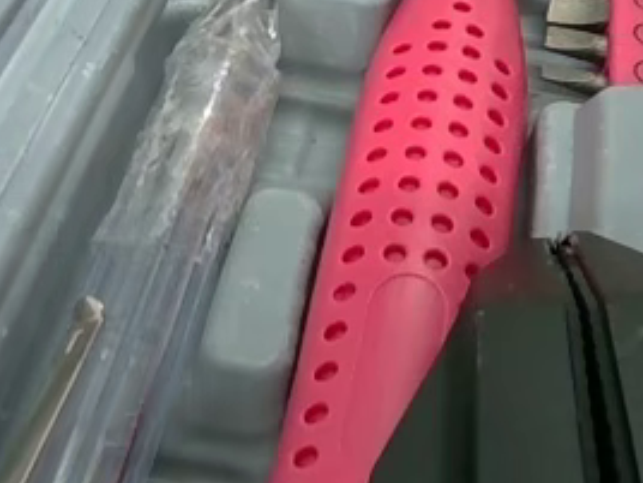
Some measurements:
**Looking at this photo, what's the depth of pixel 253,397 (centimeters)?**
10.0 cm.

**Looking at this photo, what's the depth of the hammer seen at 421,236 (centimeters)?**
10.1 cm.

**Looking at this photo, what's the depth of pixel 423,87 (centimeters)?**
11.4 cm.

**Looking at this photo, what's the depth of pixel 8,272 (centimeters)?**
10.1 cm.

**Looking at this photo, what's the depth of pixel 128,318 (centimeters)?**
10.3 cm.

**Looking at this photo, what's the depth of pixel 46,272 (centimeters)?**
10.3 cm.

